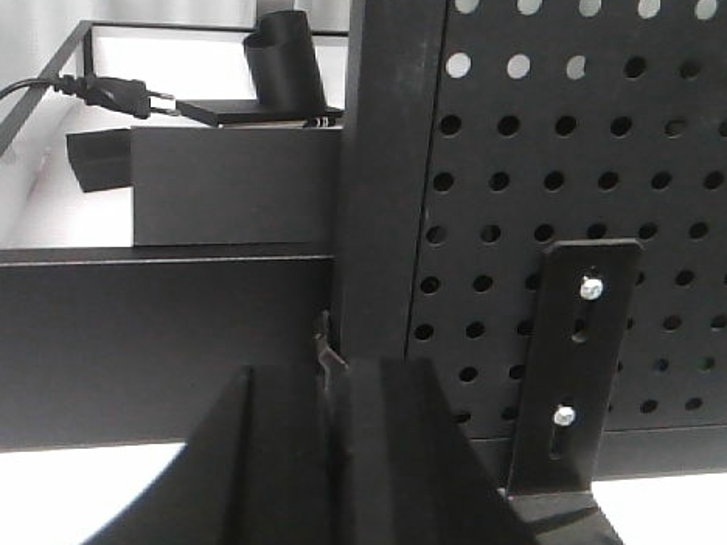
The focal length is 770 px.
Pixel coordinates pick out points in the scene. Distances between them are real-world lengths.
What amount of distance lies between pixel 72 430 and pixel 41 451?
1.3 centimetres

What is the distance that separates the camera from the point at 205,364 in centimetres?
25.4

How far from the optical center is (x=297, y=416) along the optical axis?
98mm

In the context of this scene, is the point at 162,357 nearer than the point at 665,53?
No

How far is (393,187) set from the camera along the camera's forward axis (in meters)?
0.204

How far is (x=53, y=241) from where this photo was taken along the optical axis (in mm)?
350

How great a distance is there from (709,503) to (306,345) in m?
0.144

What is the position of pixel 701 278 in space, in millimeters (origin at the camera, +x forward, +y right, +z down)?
(237, 101, 2)

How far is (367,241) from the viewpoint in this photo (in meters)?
0.210

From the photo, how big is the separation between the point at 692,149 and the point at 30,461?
0.226 metres

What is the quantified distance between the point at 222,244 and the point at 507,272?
0.294 ft

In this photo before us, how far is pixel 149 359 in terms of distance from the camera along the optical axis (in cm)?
25.0

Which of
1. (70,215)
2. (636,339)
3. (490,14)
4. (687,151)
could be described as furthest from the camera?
(70,215)

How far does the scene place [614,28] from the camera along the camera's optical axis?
0.195 m

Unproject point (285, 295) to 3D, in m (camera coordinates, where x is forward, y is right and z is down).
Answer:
(0.248, -0.025, 0.008)

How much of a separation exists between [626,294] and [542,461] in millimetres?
62

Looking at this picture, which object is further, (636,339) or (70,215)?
(70,215)

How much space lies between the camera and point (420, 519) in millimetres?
79

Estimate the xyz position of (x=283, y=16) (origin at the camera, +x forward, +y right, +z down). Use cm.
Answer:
(54.4, -5.8, -18.6)

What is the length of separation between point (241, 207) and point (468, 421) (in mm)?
99

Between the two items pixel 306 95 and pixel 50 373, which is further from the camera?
pixel 306 95

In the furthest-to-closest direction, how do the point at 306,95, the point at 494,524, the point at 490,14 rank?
the point at 306,95 → the point at 490,14 → the point at 494,524

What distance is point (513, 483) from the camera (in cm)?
25.7
